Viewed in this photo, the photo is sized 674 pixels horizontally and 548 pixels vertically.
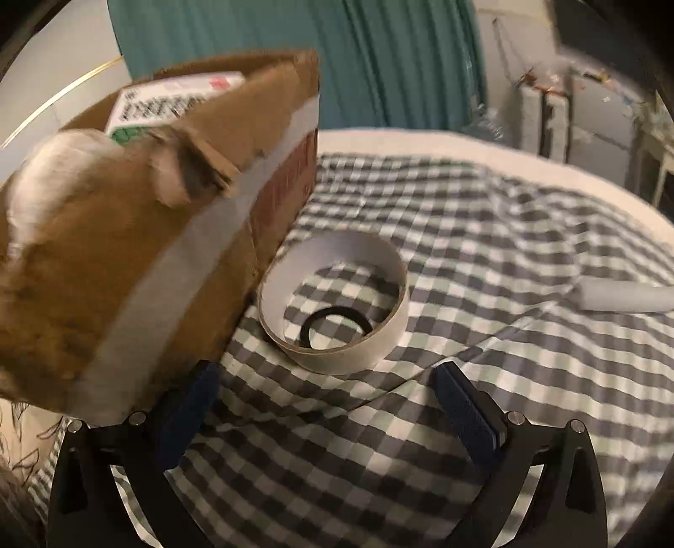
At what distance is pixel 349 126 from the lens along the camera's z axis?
1.588 meters

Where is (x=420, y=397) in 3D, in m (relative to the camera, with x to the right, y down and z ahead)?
(0.038, 0.044, 0.094)

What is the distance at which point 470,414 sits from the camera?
6.9 cm

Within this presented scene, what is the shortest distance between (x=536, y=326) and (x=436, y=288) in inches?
2.28

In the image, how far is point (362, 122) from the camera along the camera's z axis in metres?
1.637

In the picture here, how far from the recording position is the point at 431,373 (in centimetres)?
9.9

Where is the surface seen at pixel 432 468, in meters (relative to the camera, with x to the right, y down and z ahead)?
(0.040, 0.068, 0.074)

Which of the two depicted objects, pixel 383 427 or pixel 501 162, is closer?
pixel 383 427

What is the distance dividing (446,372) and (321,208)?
0.160 metres

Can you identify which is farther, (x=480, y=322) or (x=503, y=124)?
(x=503, y=124)

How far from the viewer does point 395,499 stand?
0.070 m

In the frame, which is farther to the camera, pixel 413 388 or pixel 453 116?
pixel 453 116

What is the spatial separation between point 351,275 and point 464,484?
0.396 ft

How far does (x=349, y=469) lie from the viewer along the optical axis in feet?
0.272

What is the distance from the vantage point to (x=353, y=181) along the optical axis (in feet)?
0.696

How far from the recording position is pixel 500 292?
0.363 feet

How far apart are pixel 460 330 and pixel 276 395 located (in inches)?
3.55

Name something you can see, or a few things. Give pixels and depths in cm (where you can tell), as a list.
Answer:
- brown cardboard box [126, 253]
- checked cloth [464, 253]: 13.1 cm
- white tape ring [337, 303]
- green-and-white medicine packet [169, 100]
- small black ring [337, 327]
- grey foam tube [623, 296]
